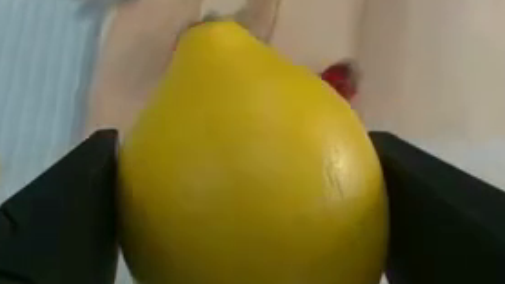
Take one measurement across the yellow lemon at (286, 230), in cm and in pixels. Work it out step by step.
Physical size ≈ 4.4 cm
Opposite edges: (124, 140), (378, 281)
Apparent size = √((378 − 124)² + (281 − 140)²) = 291 px
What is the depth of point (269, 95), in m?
0.087
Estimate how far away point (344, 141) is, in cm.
8.5
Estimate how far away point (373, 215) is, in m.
0.086
